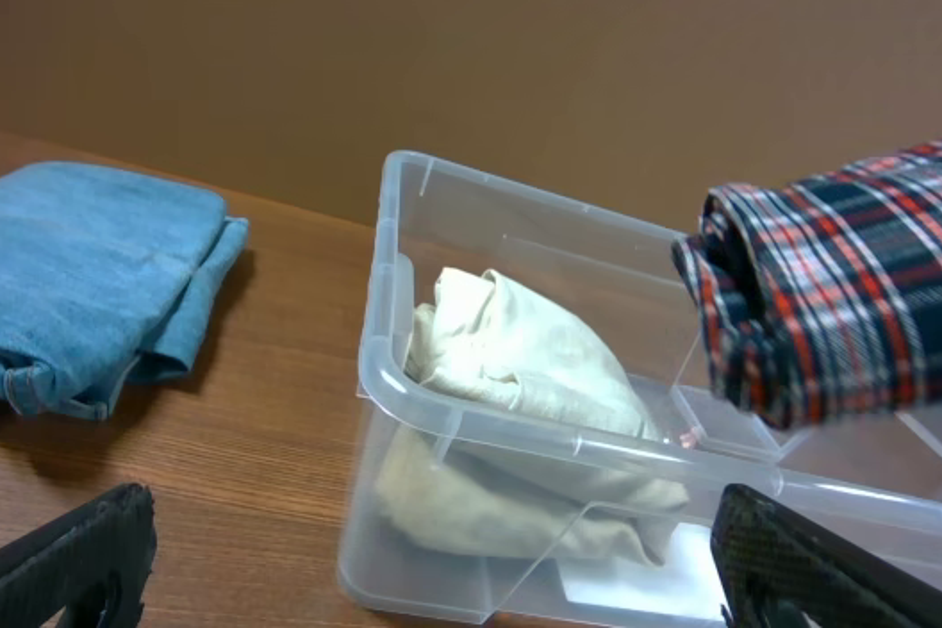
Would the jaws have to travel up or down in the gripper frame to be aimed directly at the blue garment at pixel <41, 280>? down
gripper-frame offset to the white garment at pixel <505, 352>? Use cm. right 3.9, then down 10.0, then forward 22.1
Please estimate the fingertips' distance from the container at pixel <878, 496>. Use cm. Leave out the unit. 20.8
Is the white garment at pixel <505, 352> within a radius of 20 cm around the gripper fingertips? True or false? False
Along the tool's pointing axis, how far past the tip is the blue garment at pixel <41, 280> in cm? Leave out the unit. 21.1
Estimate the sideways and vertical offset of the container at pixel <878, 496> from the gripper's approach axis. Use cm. right 16.5, then down 8.6
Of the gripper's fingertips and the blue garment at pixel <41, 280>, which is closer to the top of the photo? The blue garment at pixel <41, 280>
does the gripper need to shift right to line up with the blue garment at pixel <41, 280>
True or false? False
